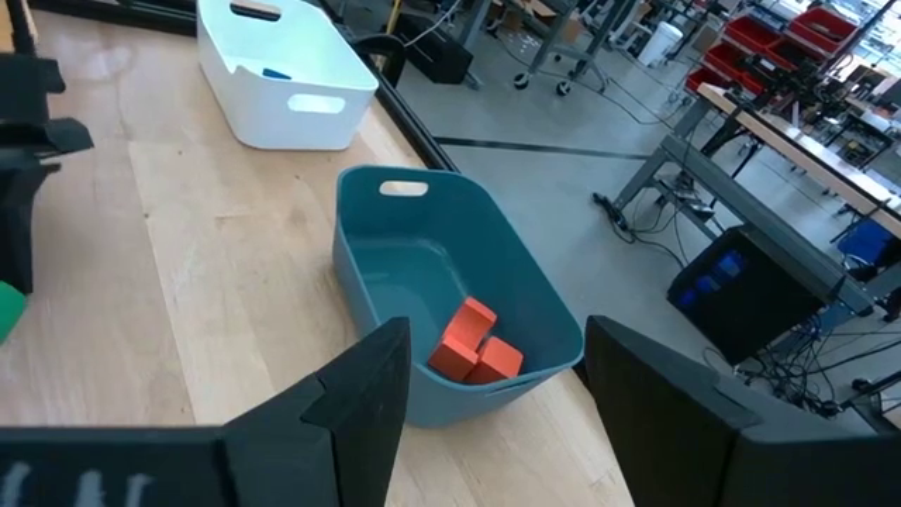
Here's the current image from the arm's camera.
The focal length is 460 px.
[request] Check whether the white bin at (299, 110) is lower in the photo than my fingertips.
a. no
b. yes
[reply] a
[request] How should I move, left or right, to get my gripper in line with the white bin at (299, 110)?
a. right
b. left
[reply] b
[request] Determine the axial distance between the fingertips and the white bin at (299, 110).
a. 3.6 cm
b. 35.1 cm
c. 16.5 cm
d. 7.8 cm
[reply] b
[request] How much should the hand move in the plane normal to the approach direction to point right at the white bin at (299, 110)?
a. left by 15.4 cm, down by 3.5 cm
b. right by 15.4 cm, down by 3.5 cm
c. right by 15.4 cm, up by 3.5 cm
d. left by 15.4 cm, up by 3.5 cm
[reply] d
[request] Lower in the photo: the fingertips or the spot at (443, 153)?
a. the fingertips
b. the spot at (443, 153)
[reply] a
